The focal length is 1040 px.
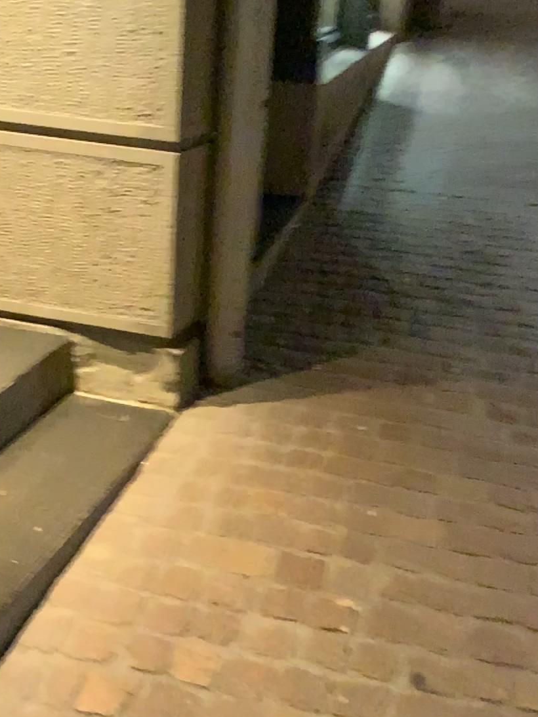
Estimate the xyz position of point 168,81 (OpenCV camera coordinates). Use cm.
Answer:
(-23, -63, 244)

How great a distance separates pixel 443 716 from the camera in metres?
1.77

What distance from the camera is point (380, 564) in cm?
216

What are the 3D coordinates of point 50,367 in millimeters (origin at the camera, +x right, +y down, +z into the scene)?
(-558, 23, 2650)

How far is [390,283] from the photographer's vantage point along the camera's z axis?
3.61 metres

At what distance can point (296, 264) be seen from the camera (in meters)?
3.71

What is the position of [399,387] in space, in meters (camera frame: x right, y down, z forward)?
(0.36, 0.08, 2.90)

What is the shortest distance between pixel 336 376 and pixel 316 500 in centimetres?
63

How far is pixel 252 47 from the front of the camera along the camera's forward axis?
2733mm

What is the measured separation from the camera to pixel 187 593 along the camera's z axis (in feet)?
6.63

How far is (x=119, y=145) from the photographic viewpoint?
98.4 inches

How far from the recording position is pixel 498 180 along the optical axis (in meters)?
4.89

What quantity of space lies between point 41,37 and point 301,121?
2.18 metres

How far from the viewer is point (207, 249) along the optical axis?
9.11ft
